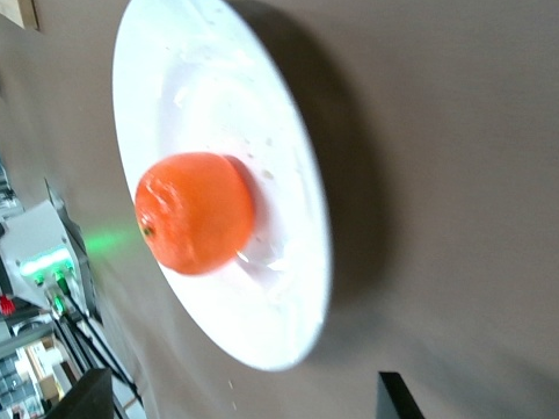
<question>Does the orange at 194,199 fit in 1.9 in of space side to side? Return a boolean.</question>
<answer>False</answer>
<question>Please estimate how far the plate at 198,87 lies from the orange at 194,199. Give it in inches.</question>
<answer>3.0 in</answer>
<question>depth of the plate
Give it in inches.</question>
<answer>10.8 in</answer>
